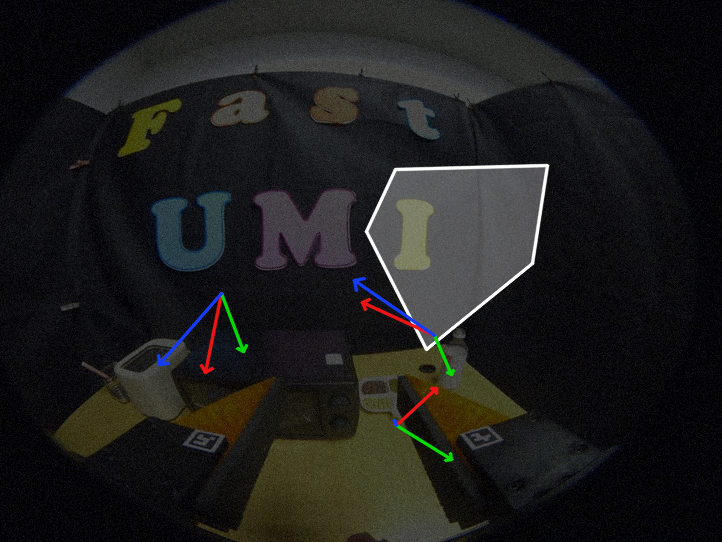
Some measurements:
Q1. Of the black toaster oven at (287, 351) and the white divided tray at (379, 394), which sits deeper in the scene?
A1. white divided tray

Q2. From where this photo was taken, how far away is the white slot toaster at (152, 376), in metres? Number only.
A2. 0.318

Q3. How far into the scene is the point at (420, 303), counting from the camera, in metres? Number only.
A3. 0.981

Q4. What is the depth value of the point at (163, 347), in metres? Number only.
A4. 0.432

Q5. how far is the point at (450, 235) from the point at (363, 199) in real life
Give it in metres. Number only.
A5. 0.409

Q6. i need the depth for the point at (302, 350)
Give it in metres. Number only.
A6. 0.441

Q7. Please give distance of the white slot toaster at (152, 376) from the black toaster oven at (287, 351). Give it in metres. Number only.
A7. 0.311

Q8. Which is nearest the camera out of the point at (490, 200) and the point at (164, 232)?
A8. point at (164, 232)

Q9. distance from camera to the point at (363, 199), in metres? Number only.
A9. 0.874

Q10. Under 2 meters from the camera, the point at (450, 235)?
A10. Yes

